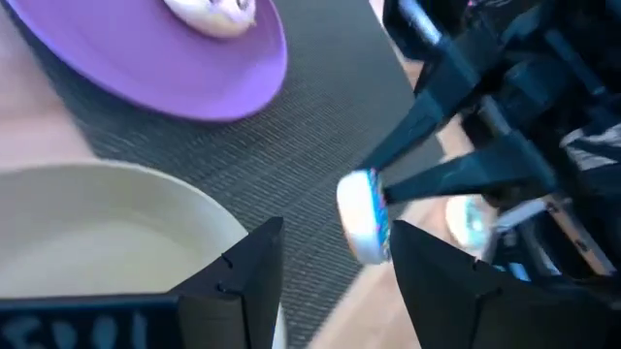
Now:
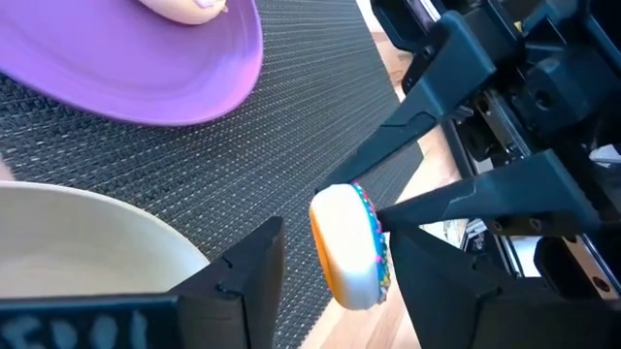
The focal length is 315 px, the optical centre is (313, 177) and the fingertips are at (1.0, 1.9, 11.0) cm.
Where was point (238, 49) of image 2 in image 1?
[265, 56]
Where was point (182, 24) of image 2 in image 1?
[217, 38]
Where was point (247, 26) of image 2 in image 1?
[273, 36]
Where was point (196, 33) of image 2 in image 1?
[228, 44]
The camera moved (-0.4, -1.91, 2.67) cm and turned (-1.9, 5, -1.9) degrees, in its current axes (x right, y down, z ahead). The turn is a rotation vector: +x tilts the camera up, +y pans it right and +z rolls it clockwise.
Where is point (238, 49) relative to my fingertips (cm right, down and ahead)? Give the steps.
Match in image 1: (265, 56)
Lens distortion: small
With the camera's turn undone = (265, 56) rotated by (1.9, -5, 1.9) degrees = (240, 40)
Shift in y = 40 - 49 = -9 px, too small to triangulate
Depth ≈ 24.9 cm
Right of the camera = (x - centre x) * depth / focal length = (238 - 313) * 24.9 / 315 = -5.9 cm
Down from the camera = (y - centre y) * depth / focal length = (49 - 177) * 24.9 / 315 = -10.1 cm
Offset = (right, down, depth) - fingertips = (-5.9, -10.1, 24.9) - (1.0, 1.9, 11.0) = (-6.9, -12.0, 13.9) cm
Would the fingertips close on that exact spot? no
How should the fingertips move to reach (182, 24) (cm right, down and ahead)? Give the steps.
Match in image 1: (217, 38)
Lens distortion: small
With the camera's turn undone = (217, 38) rotated by (1.9, -5, 1.9) degrees = (189, 17)
Shift in x = 189 - 182 = 7 px, too small to triangulate
Depth ≈ 22.1 cm
Right of the camera ≈ -9.2 cm
Down from the camera ≈ -10.9 cm
Offset = (right, down, depth) - fingertips = (-9.2, -10.9, 22.1) - (1.0, 1.9, 11.0) = (-10.2, -12.8, 11.1) cm
Would the fingertips close on that exact spot? no
